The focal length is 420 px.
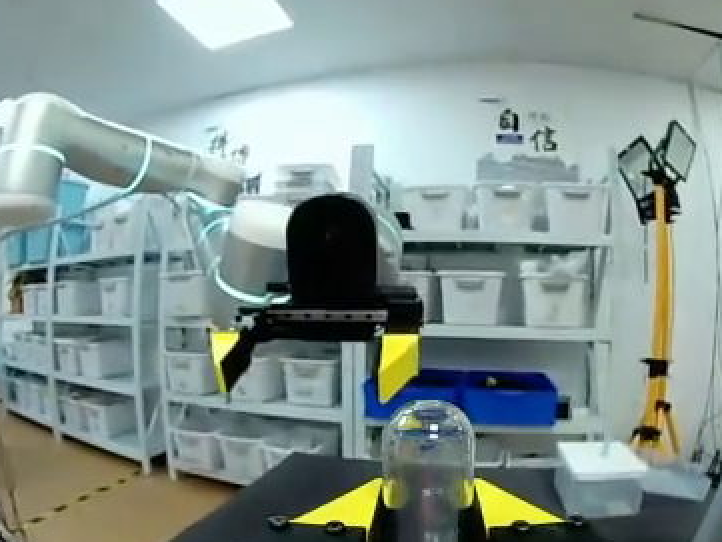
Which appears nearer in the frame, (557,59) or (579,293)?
(579,293)

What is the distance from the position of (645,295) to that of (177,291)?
2.563 meters

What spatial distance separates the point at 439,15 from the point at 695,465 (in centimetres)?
235.9

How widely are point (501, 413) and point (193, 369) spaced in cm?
159.2

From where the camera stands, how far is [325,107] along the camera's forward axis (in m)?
2.682

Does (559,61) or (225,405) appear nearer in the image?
(225,405)

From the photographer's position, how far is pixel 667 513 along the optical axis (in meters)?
0.361

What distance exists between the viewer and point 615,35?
1833 millimetres

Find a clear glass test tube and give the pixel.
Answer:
(427, 445)

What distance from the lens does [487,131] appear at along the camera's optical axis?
7.714 ft

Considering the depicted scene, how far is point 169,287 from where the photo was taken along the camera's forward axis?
215.4cm

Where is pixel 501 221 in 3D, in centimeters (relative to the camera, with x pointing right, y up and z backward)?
(61.6, 23.5, -180.9)

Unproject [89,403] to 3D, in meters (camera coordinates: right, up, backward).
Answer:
(-2.013, -0.840, -2.487)

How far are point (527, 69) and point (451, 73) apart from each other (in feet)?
1.585

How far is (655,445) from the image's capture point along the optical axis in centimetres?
131.4

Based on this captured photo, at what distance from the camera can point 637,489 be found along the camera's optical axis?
38.0 centimetres

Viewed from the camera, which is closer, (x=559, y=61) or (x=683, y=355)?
(x=683, y=355)

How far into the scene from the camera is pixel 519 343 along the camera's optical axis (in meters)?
2.190
